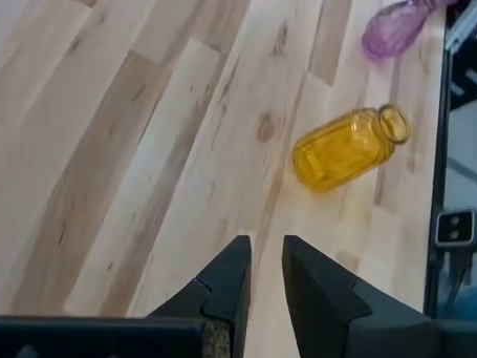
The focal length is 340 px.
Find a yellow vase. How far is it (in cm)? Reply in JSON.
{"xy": [346, 147], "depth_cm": 30.3}
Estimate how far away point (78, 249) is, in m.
0.259
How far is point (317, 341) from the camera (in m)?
0.075
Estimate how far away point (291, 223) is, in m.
0.345
